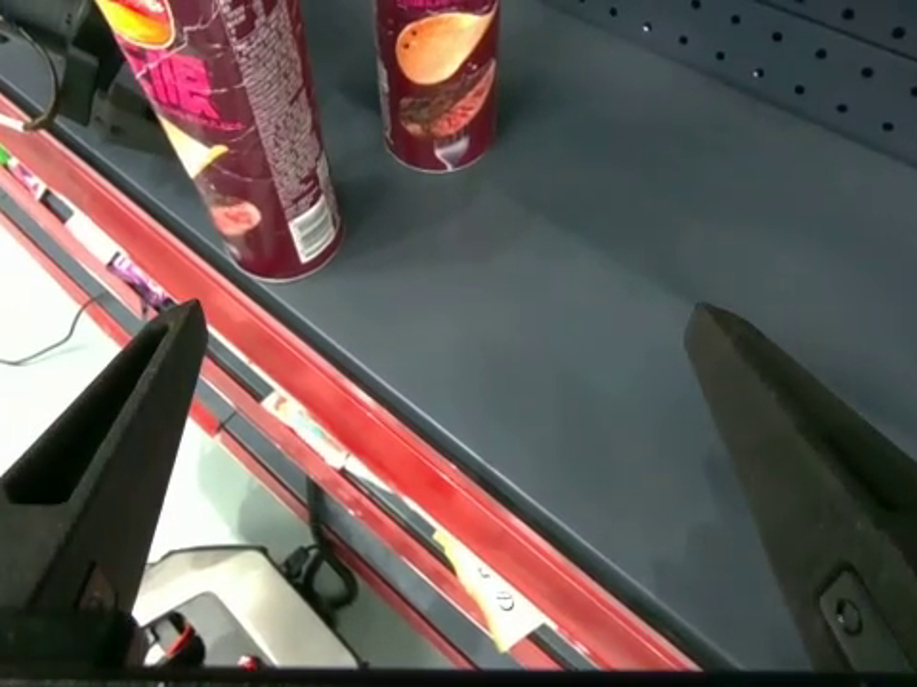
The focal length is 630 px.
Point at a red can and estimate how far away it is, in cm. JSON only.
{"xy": [216, 58], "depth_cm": 20.6}
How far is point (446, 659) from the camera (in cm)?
102.6
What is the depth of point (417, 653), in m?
1.039
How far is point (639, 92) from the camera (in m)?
0.380
